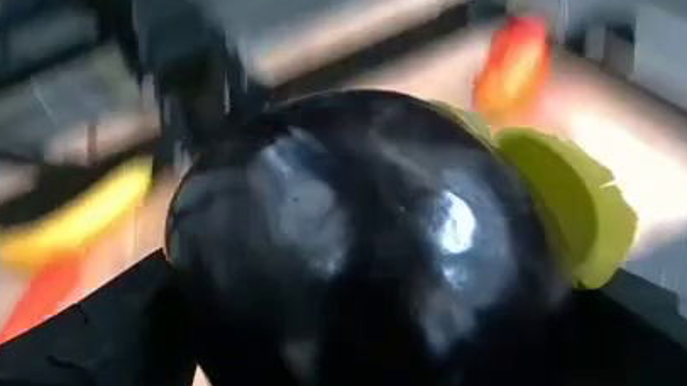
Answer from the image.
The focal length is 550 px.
- which nearer the surface at 183,298 vs the surface at 141,5: the surface at 183,298
- the surface at 501,44 compared to the glossy dark round fruit seen at 361,253, nearer: the glossy dark round fruit seen at 361,253
- dist the surface at 555,224 to the surface at 501,44: 489 millimeters
- farther one between the surface at 676,192 and the surface at 16,7: the surface at 16,7
- estimated 3D distance, the surface at 141,5 to the glossy dark round fruit seen at 361,253: 527 millimeters
- camera depth of the surface at 555,224: 80 millimeters
- true distance the surface at 16,7 to the surface at 676,192: 1020 millimeters
